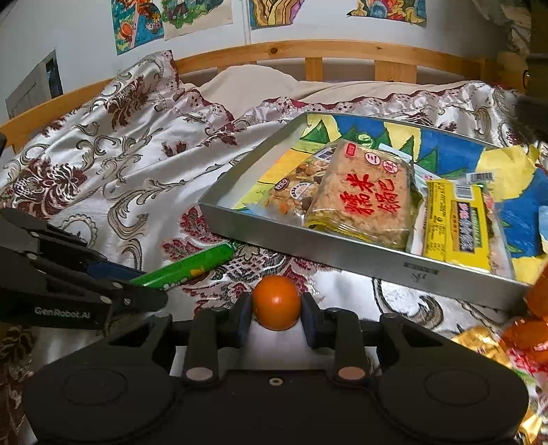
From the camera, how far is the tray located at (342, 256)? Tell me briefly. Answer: The tray located at (342, 256) lies at roughly 17.6 centimeters from the camera.
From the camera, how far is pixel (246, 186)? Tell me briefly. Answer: Pixel (246, 186) lies at roughly 28.2 centimeters from the camera.
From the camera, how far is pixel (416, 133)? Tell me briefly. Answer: Pixel (416, 133) lies at roughly 31.3 centimeters from the camera.
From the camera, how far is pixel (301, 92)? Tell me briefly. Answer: Pixel (301, 92) lies at roughly 57.4 centimeters from the camera.
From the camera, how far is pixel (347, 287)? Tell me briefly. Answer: Pixel (347, 287) lies at roughly 17.6 centimeters from the camera.
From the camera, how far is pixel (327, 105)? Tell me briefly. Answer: Pixel (327, 105) lies at roughly 54.0 centimeters from the camera.
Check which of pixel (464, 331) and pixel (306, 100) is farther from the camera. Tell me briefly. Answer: Between pixel (464, 331) and pixel (306, 100), the greater distance from the camera belongs to pixel (306, 100).
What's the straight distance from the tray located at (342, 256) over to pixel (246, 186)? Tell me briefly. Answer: Straight-line distance, the tray located at (342, 256) to pixel (246, 186): 14.5 centimeters.
